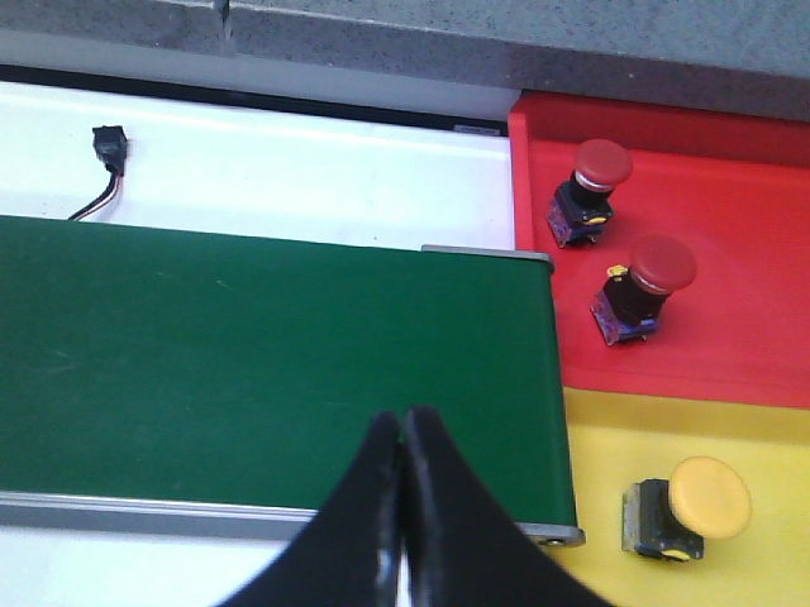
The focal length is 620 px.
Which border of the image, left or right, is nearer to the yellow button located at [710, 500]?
right

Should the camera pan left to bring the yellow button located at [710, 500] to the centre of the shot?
no

